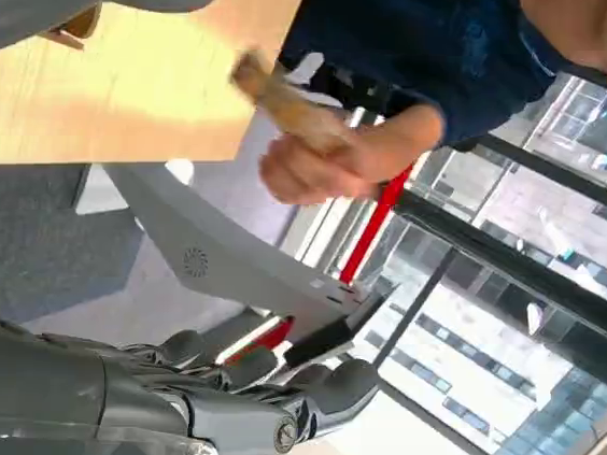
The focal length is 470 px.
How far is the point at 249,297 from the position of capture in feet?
3.671

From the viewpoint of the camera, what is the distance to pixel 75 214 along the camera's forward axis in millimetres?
1532

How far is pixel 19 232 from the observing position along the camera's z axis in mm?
1354

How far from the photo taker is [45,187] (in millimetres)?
1345

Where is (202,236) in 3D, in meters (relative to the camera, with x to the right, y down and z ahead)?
(-0.257, 0.022, 1.161)

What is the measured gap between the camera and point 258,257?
114.7cm

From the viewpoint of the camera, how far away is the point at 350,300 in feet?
3.577

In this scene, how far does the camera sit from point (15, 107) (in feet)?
1.151

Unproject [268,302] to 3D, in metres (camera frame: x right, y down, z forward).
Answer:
(-0.085, 0.179, 1.096)

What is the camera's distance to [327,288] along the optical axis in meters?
1.106
